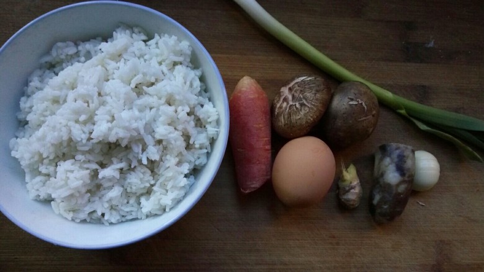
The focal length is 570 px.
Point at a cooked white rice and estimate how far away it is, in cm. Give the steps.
Location: (115, 127)
Edge pixels: (27, 188), (198, 69)
Span in pixels = sqrt((198 - 27)**2 + (188 - 69)**2) = 208 px
Physical span ~ 13.2 cm
Depth = focal length * physical span / span in pixels = 570 * 13.2 / 208 = 36.2 cm
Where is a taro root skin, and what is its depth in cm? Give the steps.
Location: (391, 181)
Edge pixels: (383, 223), (399, 144)
Span in pixels = sqrt((399 - 383)**2 + (223 - 144)**2) = 81 px
Physical span ~ 5.8 cm
Depth = focal length * physical span / span in pixels = 570 * 5.8 / 81 = 40.8 cm
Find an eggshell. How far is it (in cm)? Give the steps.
Location: (303, 171)
Edge pixels: (289, 206), (316, 137)
Span in pixels = sqrt((316 - 289)**2 + (206 - 137)**2) = 74 px
Physical span ~ 5.0 cm
Depth = focal length * physical span / span in pixels = 570 * 5.0 / 74 = 38.5 cm
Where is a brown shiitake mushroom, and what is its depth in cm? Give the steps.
Location: (350, 114)
Edge pixels: (335, 147), (365, 84)
Span in pixels = sqrt((365 - 335)**2 + (147 - 84)**2) = 70 px
Physical span ~ 4.9 cm
Depth = focal length * physical span / span in pixels = 570 * 4.9 / 70 = 39.9 cm
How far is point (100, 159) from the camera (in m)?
0.359
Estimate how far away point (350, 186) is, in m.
0.408
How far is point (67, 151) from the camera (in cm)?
35.8
